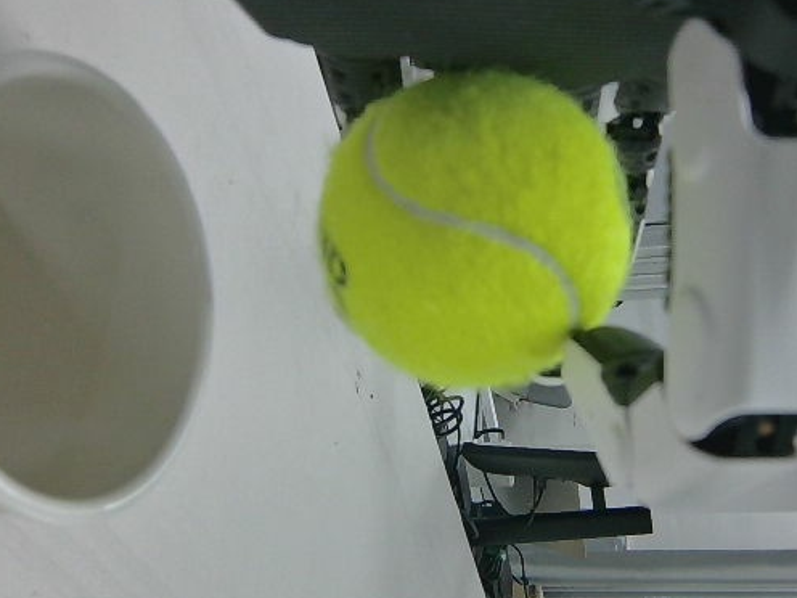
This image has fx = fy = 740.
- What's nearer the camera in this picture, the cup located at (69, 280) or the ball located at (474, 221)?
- It's the ball.
